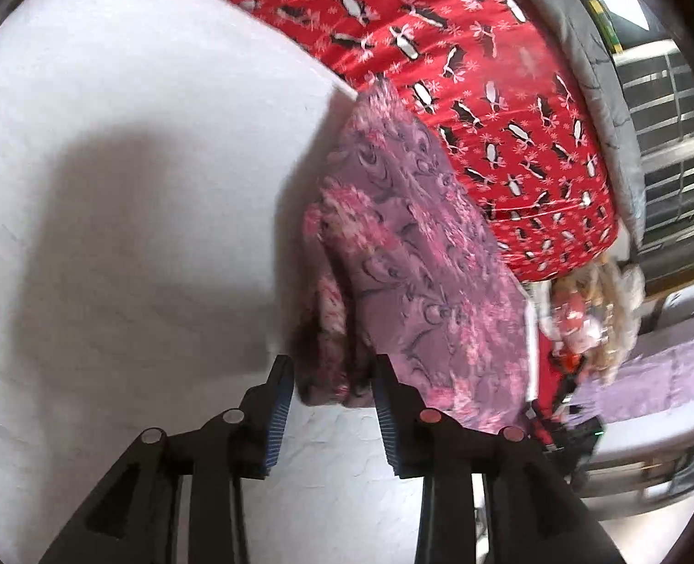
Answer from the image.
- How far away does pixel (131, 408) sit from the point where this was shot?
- approx. 8.3 centimetres
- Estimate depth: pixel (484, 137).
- approx. 34.6 centimetres
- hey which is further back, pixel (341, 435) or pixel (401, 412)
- pixel (341, 435)
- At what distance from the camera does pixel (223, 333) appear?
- approx. 12.1 centimetres
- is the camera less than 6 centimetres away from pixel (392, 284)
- no
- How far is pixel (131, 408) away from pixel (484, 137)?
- approx. 47.8 centimetres
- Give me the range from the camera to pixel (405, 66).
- approx. 28.1 centimetres
